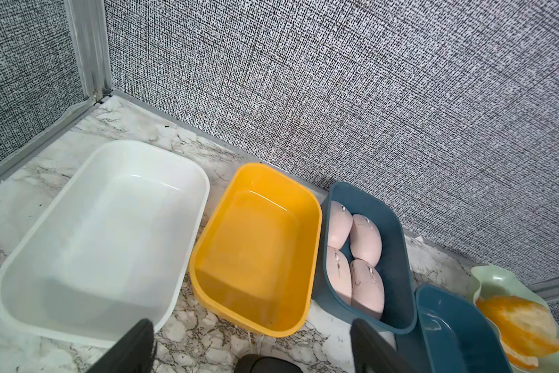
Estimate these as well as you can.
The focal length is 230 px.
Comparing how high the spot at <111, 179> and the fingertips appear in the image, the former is higher.
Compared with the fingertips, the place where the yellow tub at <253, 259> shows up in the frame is higher.
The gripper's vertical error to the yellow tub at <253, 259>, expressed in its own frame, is 6 inches down.
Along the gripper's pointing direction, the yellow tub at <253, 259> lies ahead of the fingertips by 9 inches.
